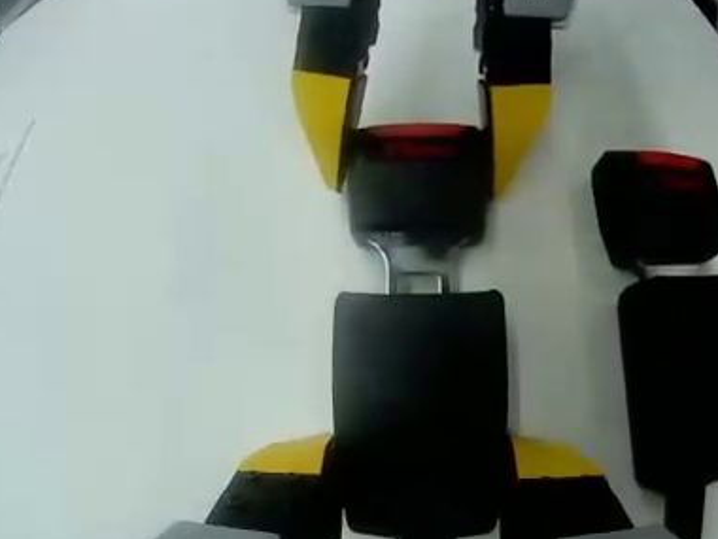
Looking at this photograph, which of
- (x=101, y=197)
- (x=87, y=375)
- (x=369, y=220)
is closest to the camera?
(x=369, y=220)

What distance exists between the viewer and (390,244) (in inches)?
5.53

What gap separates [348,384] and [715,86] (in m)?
0.271

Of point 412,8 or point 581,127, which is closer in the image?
point 581,127

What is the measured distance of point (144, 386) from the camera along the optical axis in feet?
0.492

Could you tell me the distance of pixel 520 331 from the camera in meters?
0.134

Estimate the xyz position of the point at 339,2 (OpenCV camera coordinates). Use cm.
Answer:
(-0.9, -8.5, 10.8)

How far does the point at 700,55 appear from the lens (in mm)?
166

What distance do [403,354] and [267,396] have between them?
0.059 m

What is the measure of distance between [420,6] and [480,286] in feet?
0.585

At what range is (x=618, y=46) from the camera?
17.5 centimetres

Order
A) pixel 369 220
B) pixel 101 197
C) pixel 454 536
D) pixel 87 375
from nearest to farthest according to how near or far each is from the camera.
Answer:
pixel 454 536 < pixel 369 220 < pixel 87 375 < pixel 101 197

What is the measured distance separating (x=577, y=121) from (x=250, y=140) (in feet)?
0.520

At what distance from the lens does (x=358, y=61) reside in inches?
4.73

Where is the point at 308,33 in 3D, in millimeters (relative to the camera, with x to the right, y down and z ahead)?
(-19, -77, 115)

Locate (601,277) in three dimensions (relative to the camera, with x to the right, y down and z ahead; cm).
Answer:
(9.3, 0.4, 13.4)

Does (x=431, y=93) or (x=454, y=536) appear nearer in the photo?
(x=454, y=536)

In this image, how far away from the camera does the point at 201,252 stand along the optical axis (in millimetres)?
167

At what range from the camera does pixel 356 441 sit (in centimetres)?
10.4

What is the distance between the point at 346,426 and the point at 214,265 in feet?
0.303

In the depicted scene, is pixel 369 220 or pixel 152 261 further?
pixel 152 261

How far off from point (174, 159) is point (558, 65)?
8.27 inches

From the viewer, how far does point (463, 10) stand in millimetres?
199
